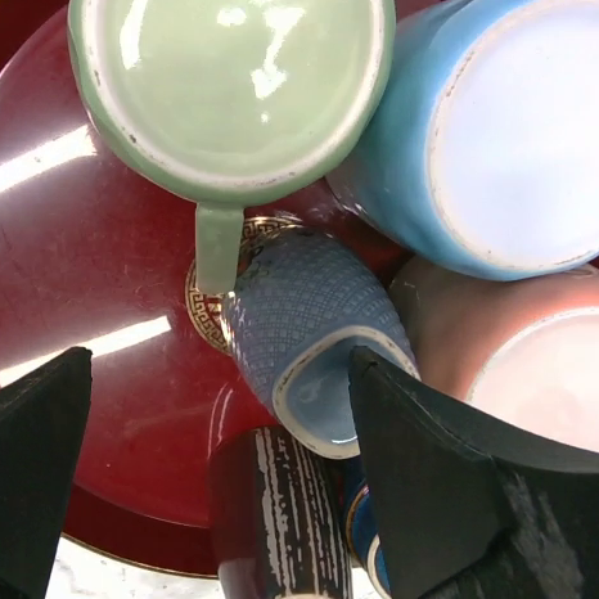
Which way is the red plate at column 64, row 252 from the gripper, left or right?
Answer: left
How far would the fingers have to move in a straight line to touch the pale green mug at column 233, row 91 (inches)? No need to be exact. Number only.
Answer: 3
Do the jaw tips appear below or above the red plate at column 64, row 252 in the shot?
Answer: below
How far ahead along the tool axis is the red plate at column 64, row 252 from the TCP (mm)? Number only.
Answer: 75
